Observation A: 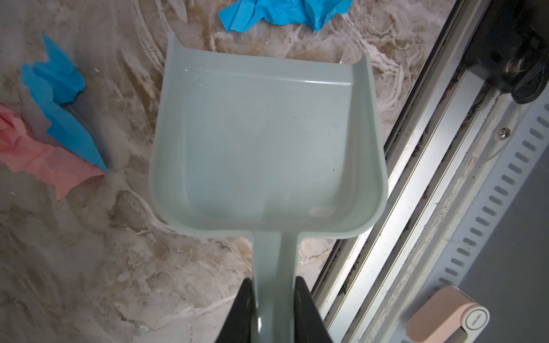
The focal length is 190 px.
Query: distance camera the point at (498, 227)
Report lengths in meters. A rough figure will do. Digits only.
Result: 0.19
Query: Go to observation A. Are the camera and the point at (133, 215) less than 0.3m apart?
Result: Yes.
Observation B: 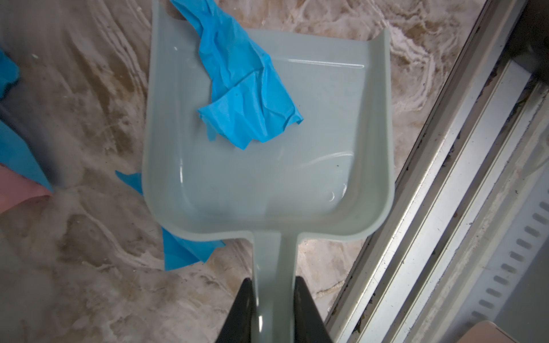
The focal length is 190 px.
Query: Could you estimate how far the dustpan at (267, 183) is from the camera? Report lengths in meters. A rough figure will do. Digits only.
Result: 0.12
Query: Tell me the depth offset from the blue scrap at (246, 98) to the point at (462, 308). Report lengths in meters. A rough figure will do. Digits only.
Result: 0.06
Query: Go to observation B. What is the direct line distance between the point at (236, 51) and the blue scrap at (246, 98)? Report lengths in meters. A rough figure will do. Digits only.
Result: 0.02
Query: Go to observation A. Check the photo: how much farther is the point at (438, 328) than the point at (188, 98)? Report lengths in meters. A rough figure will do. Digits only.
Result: 0.06
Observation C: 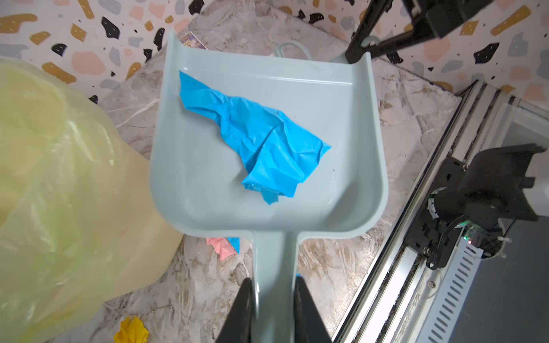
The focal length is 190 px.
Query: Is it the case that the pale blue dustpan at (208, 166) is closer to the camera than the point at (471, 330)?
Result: Yes.
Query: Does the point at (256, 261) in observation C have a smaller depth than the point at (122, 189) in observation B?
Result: Yes.
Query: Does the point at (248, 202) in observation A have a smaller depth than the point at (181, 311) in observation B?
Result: Yes.
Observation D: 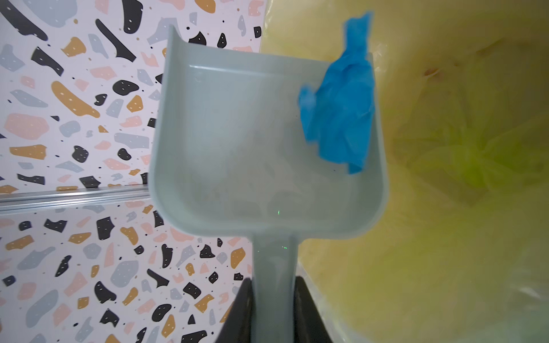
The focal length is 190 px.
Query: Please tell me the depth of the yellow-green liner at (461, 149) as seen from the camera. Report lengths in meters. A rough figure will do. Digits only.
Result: 0.24
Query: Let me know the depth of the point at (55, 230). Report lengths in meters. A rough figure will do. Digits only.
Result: 0.47
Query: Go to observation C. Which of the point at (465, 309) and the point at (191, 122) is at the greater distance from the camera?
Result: point at (465, 309)
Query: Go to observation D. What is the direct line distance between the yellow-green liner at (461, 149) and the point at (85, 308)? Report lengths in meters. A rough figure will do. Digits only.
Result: 0.74
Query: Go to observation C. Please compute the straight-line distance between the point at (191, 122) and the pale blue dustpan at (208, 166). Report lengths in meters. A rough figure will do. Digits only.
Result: 0.03
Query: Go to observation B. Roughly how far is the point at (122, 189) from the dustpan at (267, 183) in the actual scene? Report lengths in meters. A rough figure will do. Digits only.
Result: 0.09
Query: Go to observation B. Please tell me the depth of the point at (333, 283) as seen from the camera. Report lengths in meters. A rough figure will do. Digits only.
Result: 0.15
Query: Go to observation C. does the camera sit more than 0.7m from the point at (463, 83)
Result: No.
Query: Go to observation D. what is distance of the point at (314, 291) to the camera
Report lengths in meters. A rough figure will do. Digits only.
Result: 0.13
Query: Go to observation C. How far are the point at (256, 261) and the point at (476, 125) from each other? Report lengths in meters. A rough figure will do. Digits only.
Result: 0.57
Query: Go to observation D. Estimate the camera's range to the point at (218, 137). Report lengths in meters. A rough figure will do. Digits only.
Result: 0.12
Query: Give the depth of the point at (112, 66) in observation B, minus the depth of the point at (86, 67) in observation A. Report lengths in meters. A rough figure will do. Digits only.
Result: -0.03
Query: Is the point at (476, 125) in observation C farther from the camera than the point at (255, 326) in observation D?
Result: Yes.
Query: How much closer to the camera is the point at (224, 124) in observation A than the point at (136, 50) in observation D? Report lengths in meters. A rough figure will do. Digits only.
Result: 0.22
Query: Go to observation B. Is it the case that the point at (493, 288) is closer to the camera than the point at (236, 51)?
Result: No.
